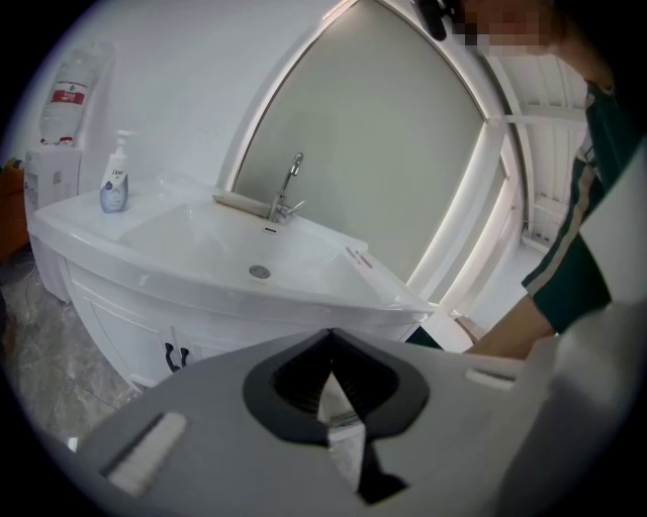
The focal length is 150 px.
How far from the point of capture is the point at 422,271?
1291mm

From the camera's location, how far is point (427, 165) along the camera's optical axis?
0.860 metres

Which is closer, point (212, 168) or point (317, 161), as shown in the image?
point (212, 168)

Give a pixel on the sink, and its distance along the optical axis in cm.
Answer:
[222, 242], 45.5 cm

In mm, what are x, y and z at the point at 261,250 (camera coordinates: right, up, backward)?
(-229, 25, -515)

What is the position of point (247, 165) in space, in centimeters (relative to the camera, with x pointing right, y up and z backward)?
(-36.5, 43.2, -59.6)

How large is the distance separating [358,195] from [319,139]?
361 mm

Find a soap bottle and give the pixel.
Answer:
(115, 178)

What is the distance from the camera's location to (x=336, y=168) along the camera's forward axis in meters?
0.719

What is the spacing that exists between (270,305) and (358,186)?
0.804m

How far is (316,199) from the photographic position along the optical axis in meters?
0.767

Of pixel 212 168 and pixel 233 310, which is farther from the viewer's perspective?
pixel 212 168

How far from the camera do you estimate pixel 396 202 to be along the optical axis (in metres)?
0.925

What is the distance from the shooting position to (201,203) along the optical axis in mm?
415

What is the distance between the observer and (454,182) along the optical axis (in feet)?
3.298

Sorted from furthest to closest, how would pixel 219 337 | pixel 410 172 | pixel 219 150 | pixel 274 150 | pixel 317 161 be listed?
pixel 410 172, pixel 317 161, pixel 274 150, pixel 219 150, pixel 219 337

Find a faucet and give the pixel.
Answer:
(285, 192)

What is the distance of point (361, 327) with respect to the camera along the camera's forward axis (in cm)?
31.0

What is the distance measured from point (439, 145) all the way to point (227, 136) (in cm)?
131.0

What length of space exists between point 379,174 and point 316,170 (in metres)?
0.377
